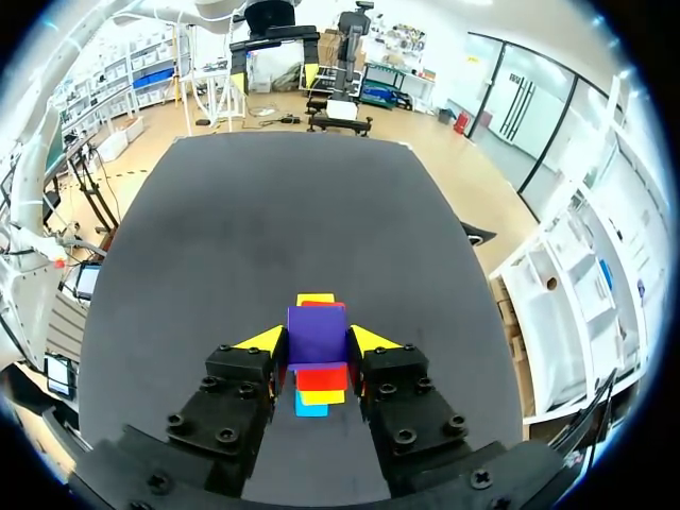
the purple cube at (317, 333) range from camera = 0.110 m.
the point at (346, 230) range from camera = 0.348 m.
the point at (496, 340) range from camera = 0.255 m.
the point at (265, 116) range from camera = 2.348 m.
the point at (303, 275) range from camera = 0.290 m.
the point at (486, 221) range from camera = 1.725 m.
